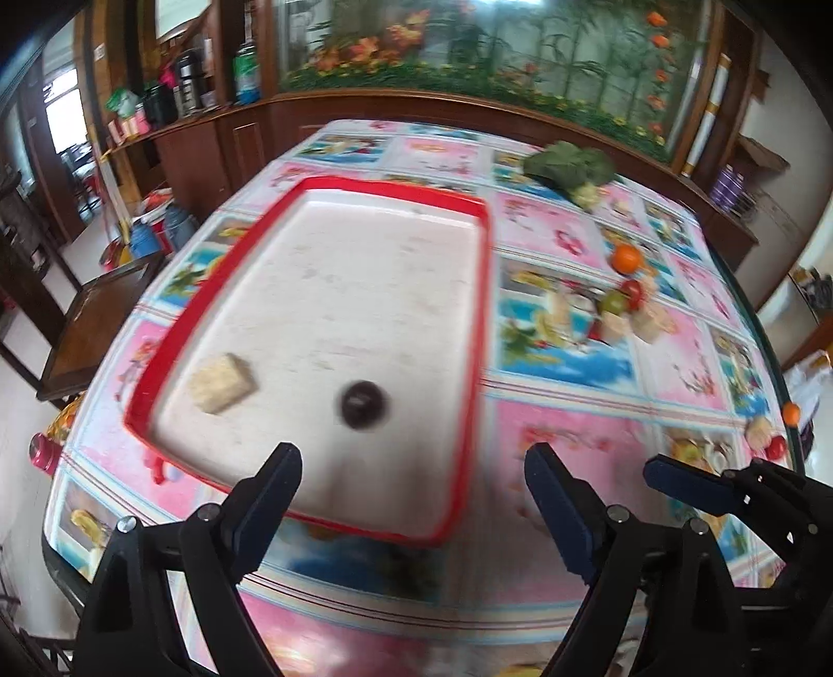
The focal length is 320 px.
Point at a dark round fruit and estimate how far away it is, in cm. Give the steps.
Position in the image: (363, 404)
Opposite edges: (340, 416), (385, 393)
Apparent size = sqrt((385 - 340)^2 + (416 - 393)^2) = 51 px
Real size: about 2.6 cm
Depth = focal length * real size / apparent size = 320 * 2.6 / 51 = 16.3 cm
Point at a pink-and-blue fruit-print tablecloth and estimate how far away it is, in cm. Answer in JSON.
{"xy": [568, 235], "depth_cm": 31.8}
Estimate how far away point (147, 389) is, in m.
0.154
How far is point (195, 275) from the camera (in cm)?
23.2
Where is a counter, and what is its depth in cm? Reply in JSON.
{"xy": [573, 417], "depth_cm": 19.2}
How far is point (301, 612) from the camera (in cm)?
11.6
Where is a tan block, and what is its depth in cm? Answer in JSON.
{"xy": [223, 383], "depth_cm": 15.9}
